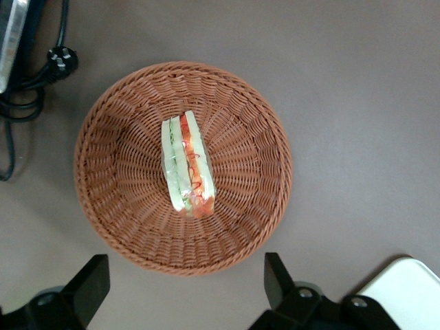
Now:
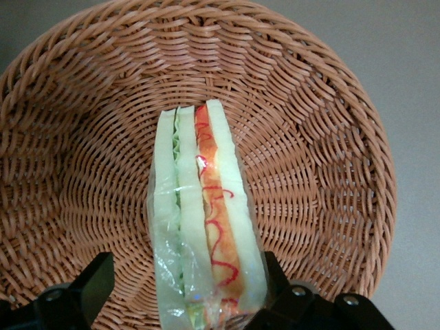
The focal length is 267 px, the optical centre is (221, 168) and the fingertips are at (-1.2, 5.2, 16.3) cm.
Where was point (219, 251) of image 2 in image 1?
[194, 178]
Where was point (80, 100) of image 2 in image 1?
[119, 122]
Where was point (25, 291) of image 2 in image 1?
[109, 224]
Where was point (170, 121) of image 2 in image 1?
[168, 126]
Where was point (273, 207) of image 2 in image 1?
[232, 164]
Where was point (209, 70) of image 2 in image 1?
[184, 95]
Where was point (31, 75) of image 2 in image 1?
[99, 115]
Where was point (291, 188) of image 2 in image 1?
[240, 152]
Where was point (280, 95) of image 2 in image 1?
[224, 102]
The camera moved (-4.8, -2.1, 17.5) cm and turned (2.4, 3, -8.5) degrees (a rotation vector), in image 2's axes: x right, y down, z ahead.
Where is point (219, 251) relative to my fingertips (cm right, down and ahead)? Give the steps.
In image 1: (194, 178)
Lens distortion: small
Without the rotation = (194, 178) rotated by (-2.4, -3, 8.5) degrees = (178, 184)
Disparity in y = 184 - 251 = -67 px
Pixels from centre = 184 - 168 = 16 px
Depth = (focal length · move down - pixels from centre · move ahead) / disparity = (267 · (-2.1) - 16 · 17.5) / (-67) = (-560.7 - 280) / (-67) = -840.7 / (-67) = 12.5 cm
Right of the camera = (x - centre x) · depth / focal length = (219 - 221) · 12.5 / 267 = -0.1 cm
Down from the camera = (y - centre y) · depth / focal length = (251 - 168) · 12.5 / 267 = 3.9 cm
Offset = (right, down, depth) - fingertips = (-0.1, 3.9, 12.5) - (-1.2, 5.2, 16.3) = (1.1, -1.3, -3.8) cm
Would closing now pinch that exact spot? no
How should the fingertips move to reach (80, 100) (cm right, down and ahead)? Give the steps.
In image 1: (119, 122)
Lens distortion: small
Without the rotation = (119, 122) rotated by (-2.4, -3, 8.5) degrees = (111, 117)
Disparity in x = 111 - 80 = 31 px
Pixels from centre = 111 - 221 = -110 px
Depth = (focal length · move right - pixels from centre · move ahead) / disparity = (267 · (-4.8) - (-110) · 17.5) / 31 = (-1281.6 - (-1925)) / 31 = 643.4 / 31 = 20.8 cm
Right of the camera = (x - centre x) · depth / focal length = (80 - 221) · 20.8 / 267 = -11.0 cm
Down from the camera = (y - centre y) · depth / focal length = (100 - 168) · 20.8 / 267 = -5.3 cm
Offset = (right, down, depth) - fingertips = (-11.0, -5.3, 20.8) - (-1.2, 5.2, 16.3) = (-9.8, -10.5, 4.5) cm
Would closing now pinch that exact spot? no
